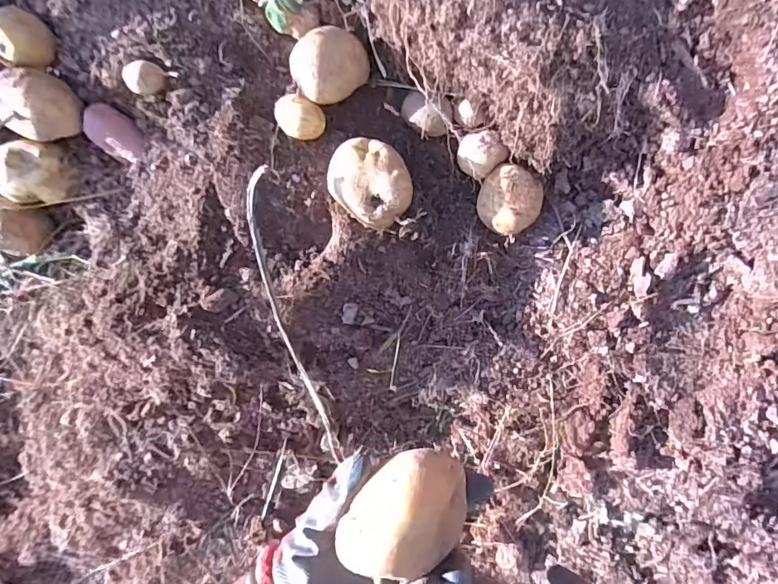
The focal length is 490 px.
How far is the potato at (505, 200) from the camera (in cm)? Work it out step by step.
Endpoints: (510, 163), (510, 237)
True span ≈ 7.4 cm
Span in pixels = 237 − 163 = 74 px
Depth = focal length × true span ÷ span in pixels = 490 × 7.4 ÷ 74 = 49.0 cm
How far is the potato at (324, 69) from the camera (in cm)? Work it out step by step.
Endpoints: (288, 64), (370, 64)
True span ≈ 7.4 cm
Span in pixels = 370 − 288 = 82 px
Depth = focal length × true span ÷ span in pixels = 490 × 7.4 ÷ 82 = 44.2 cm
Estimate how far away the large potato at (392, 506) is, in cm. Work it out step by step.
Endpoints: (337, 525), (464, 524)
True span ≈ 7.6 cm
Span in pixels = √((464 − 337)² + (525 − 524)²) = 127 px
Depth = focal length × true span ÷ span in pixels = 490 × 7.6 ÷ 127 = 29.3 cm
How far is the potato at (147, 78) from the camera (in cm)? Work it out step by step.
Endpoints: (121, 76), (167, 76)
True span ≈ 4.0 cm
Span in pixels = 167 − 121 = 46 px
Depth = focal length × true span ÷ span in pixels = 490 × 4.0 ÷ 46 = 42.6 cm
